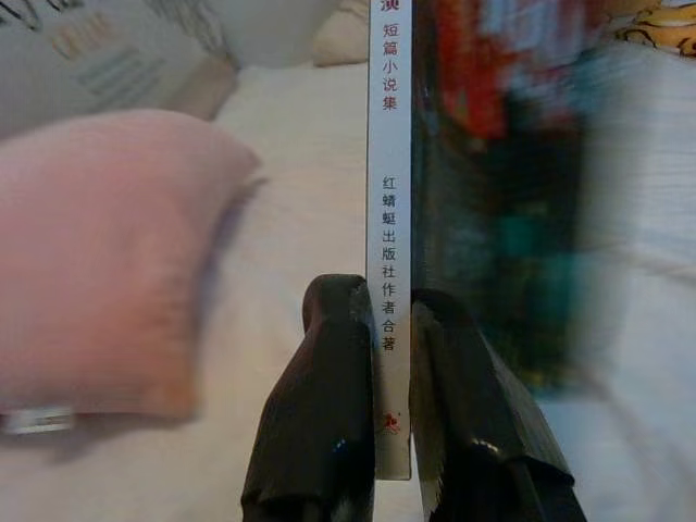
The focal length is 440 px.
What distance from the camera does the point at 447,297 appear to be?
0.288 feet

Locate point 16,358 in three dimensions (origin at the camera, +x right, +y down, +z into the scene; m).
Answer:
(-0.200, 0.059, 0.261)

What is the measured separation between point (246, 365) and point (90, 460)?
0.379 ft

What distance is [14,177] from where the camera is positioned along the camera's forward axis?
34.6 cm

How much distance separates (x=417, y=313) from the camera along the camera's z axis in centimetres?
8.6

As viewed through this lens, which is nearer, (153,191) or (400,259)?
(400,259)

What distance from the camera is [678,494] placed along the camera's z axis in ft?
0.704

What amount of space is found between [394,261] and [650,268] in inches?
12.46

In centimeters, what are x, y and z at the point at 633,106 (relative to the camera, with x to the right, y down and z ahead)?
(35.4, -19.4, 54.3)

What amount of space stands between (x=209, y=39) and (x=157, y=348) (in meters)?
1.013

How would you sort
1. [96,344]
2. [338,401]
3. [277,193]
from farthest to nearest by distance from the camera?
[277,193], [96,344], [338,401]

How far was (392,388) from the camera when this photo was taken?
0.293 ft

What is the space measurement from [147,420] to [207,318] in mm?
91

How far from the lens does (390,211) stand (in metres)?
0.088

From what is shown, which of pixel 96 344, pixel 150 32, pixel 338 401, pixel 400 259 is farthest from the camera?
pixel 150 32

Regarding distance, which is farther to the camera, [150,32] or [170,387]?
[150,32]

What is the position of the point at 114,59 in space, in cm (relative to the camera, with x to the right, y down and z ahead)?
(-39.4, -33.6, 72.4)

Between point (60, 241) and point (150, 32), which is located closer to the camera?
point (60, 241)

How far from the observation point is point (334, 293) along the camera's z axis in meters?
0.086

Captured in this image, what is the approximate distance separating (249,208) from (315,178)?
0.093 metres

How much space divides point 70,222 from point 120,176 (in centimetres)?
6.2

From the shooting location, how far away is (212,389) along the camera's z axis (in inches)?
12.00

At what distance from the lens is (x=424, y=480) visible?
73 mm
